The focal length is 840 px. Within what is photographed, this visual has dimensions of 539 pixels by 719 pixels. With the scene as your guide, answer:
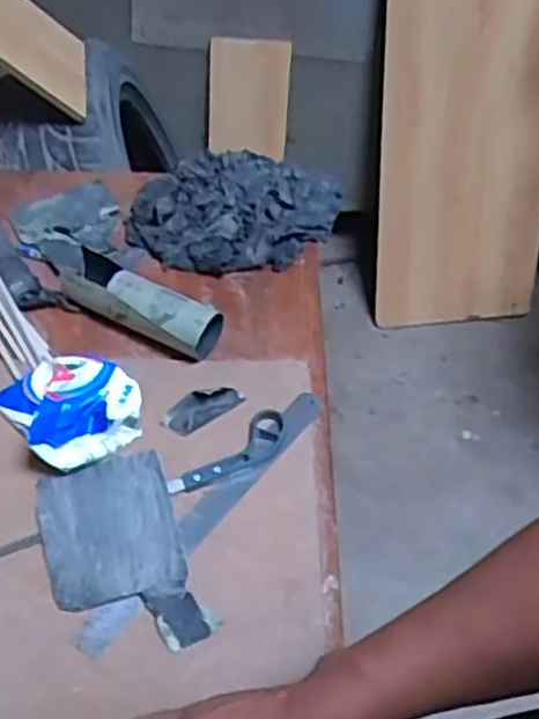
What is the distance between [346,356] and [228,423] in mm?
1052

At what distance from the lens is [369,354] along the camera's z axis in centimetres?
184.2

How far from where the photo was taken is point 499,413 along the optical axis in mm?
1812

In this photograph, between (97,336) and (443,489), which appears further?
(443,489)

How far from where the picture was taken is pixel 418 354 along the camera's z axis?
1.858 meters

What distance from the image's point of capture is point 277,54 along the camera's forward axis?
161.5 cm

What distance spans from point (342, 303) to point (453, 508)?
54.9cm

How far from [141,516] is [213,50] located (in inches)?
45.42

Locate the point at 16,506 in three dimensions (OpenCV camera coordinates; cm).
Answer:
(-22.2, 12.9, 72.5)

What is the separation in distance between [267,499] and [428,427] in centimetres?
107.1

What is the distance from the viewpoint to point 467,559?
5.059 ft

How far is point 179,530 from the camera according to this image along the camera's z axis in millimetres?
721

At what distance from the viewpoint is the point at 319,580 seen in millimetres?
701

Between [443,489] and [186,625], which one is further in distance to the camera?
[443,489]

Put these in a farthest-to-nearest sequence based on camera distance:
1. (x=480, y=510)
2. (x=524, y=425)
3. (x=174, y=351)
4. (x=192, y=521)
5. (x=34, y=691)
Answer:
(x=524, y=425), (x=480, y=510), (x=174, y=351), (x=192, y=521), (x=34, y=691)

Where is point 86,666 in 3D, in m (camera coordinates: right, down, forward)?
(-0.143, 0.239, 0.633)

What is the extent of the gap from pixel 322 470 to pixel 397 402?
40.21 inches

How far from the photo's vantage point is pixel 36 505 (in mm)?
722

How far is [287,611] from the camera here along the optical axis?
2.215ft

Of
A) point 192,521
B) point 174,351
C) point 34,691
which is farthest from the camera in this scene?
point 174,351

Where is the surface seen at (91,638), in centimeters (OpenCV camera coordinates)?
(-14.1, 22.2, 64.9)

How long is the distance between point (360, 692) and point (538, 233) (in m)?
1.746

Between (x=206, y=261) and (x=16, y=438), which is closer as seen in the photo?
(x=16, y=438)
